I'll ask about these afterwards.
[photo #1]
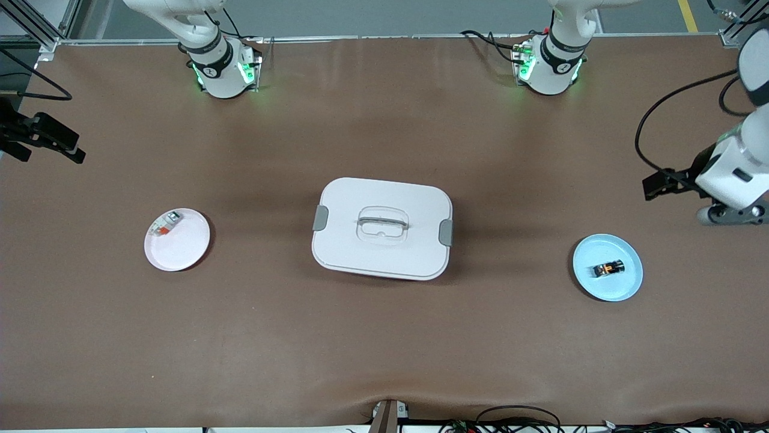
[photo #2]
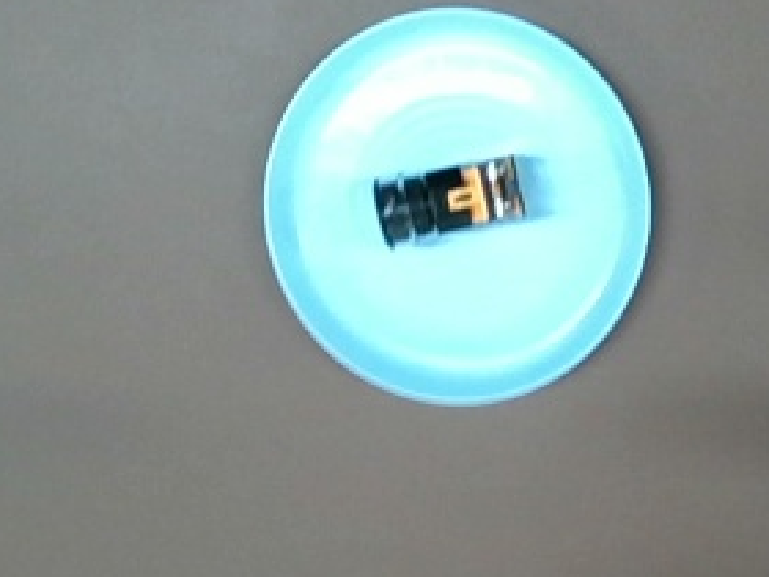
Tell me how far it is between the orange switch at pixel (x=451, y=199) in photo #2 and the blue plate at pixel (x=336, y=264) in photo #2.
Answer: 0.077 meters
